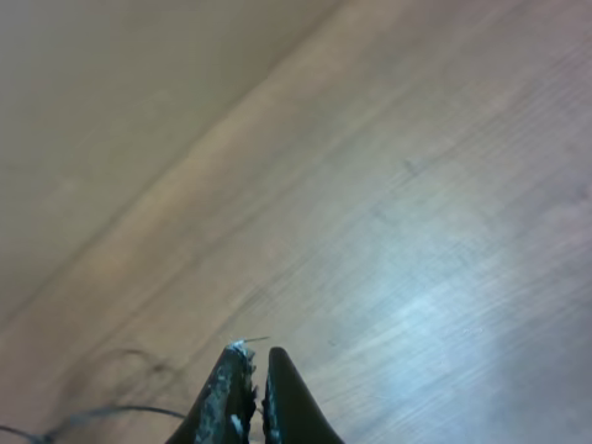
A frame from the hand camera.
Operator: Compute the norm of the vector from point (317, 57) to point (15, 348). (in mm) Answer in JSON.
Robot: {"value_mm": 722}
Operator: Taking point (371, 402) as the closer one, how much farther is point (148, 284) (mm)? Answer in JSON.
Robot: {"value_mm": 158}
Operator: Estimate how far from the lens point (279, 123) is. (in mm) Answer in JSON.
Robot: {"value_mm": 555}
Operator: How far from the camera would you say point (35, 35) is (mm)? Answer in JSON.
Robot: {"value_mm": 377}
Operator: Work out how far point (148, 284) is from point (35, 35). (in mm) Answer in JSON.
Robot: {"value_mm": 356}
